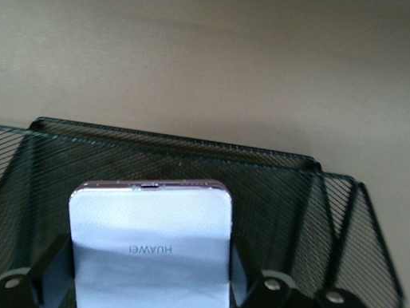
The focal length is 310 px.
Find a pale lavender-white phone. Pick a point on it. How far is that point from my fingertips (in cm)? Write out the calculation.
Where the fingertips would meet: pixel (154, 247), depth ≈ 16.4 cm
Pale lavender-white phone: pixel (150, 246), depth ≈ 14.5 cm
Ahead = object depth - fingertip depth = 14.5 - 16.4 = -1.9 cm
Right of the fingertips ≈ -0.1 cm
Down from the fingertips ≈ -0.8 cm
Straight-line distance = sqrt(ahead^2 + right^2 + down^2) = sqrt((-1.9)^2 + (-0.1)^2 + (-0.8)^2) = 2.1 cm
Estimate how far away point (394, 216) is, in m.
0.282
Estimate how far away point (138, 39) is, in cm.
25.4
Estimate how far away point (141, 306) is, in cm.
14.8
